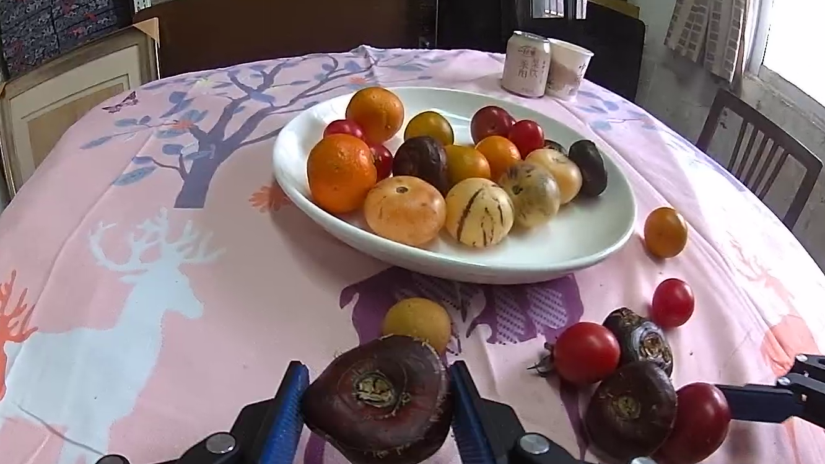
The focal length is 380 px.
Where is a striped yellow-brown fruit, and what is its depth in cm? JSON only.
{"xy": [479, 209], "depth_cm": 19.2}
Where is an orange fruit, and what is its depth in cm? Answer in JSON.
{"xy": [342, 176], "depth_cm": 19.9}
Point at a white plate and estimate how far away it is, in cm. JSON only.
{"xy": [586, 232], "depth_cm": 22.4}
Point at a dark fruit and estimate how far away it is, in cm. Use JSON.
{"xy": [379, 402], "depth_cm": 10.4}
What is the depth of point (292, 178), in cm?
21.2
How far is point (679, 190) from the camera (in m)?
0.294
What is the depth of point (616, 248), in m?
0.173
